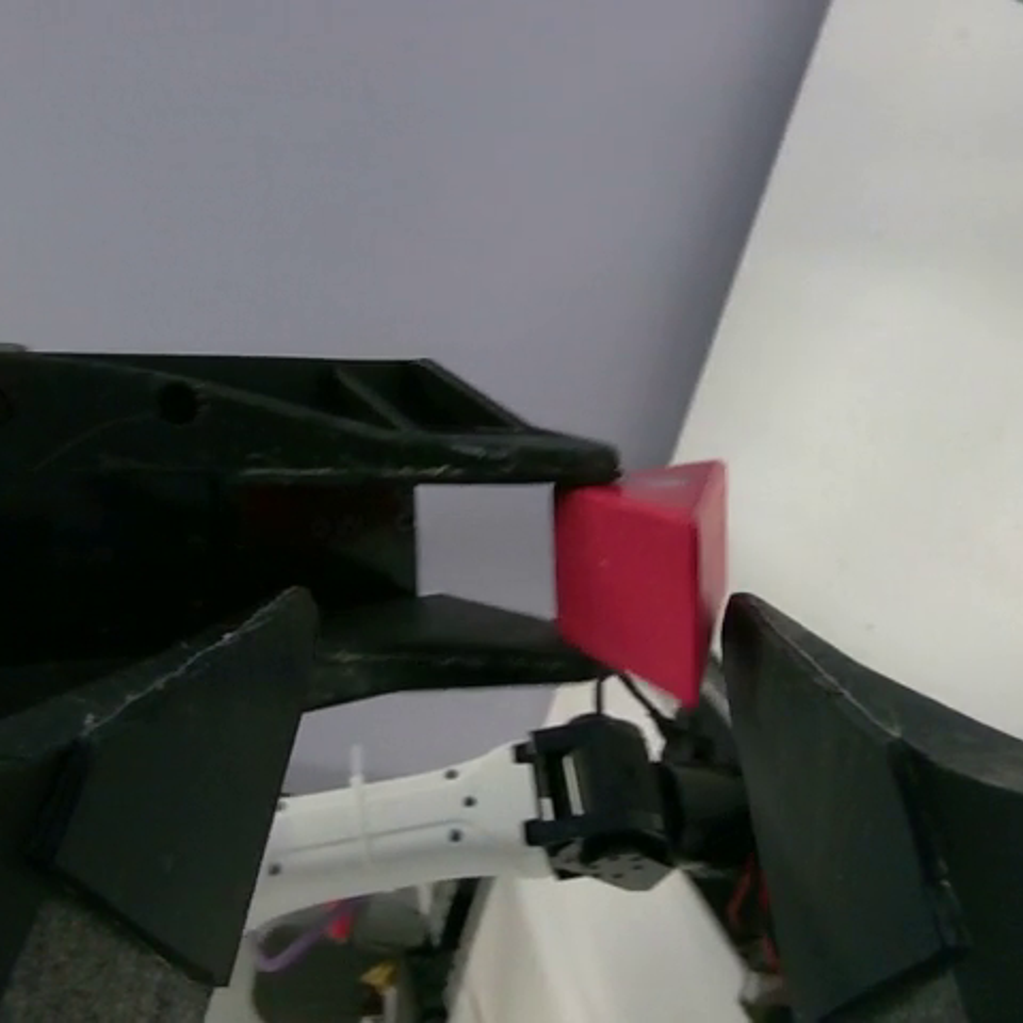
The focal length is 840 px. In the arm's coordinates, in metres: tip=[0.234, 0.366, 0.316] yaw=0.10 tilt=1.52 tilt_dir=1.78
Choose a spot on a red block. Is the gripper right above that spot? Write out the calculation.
Red block: at (640, 538)
Where the gripper would land: (556, 620)
Gap right in the image ≈ 0.028 m
Gap up in the image ≈ 0.002 m
Image right, in the arm's axes = (cos(yaw), sin(yaw)) = (cos(0.10), sin(0.10)) = (0.995, 0.100)
Image up, in the arm's axes = (-sin(yaw), cos(yaw)) = (-0.100, 0.995)
Move = gap right * image right + gap up * image up = 0.028 * (0.995, 0.100) + 0.002 * (-0.100, 0.995) = (0.028, 0.005) m
New position = tip + move = (0.234, 0.366) + (0.028, 0.005) = (0.262, 0.371) m
Length of the move = sqrt(0.028^2 + 0.005^2) = 0.028 m
Lined up (within 0.02 m)? 0.028 >= 0.02, so no
